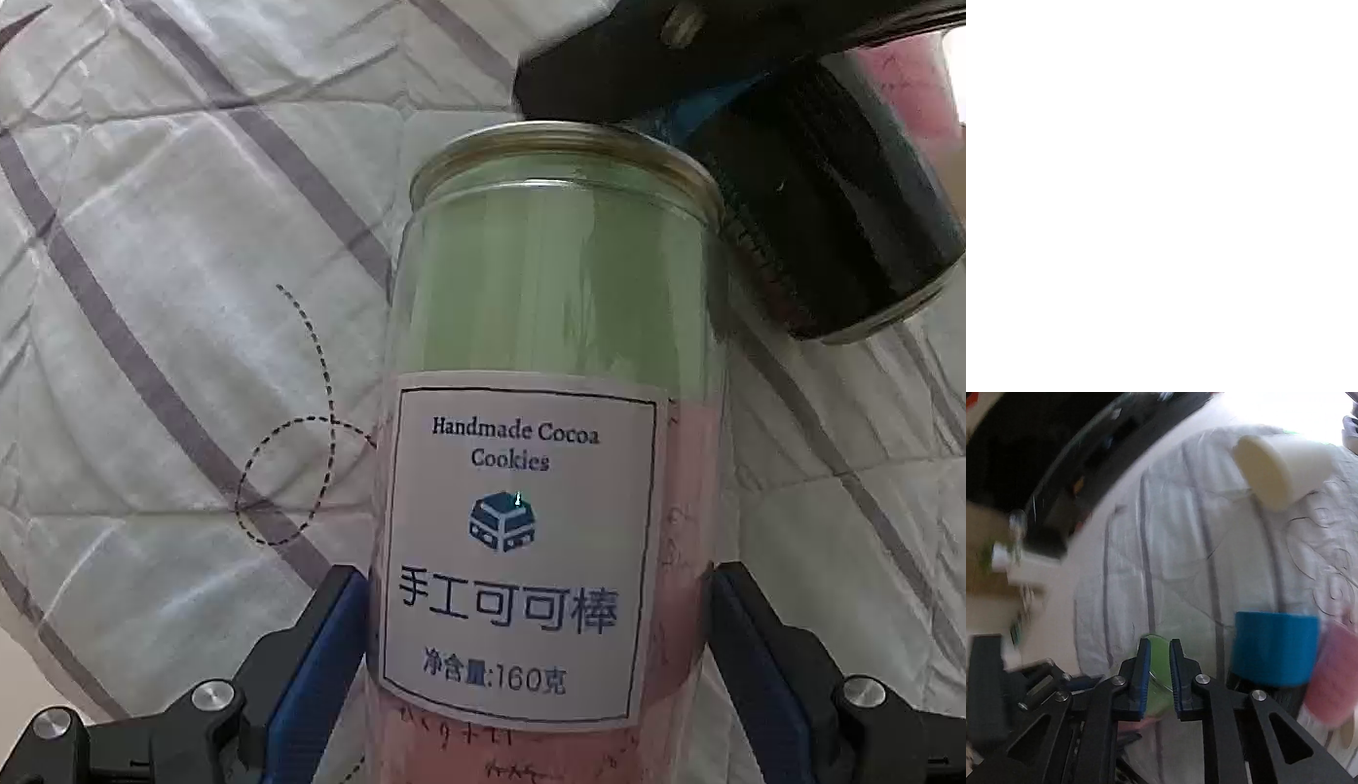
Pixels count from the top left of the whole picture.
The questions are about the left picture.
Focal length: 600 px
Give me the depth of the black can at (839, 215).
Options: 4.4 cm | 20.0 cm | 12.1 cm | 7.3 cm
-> 12.1 cm
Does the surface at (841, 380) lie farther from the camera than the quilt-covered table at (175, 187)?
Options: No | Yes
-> Yes
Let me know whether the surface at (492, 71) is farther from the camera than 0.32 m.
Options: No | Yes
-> No
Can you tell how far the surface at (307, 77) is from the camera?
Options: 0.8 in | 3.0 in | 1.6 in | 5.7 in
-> 5.7 in
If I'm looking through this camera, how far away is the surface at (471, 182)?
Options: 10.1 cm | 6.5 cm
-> 10.1 cm
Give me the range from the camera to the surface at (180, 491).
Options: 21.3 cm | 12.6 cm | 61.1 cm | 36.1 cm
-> 12.6 cm
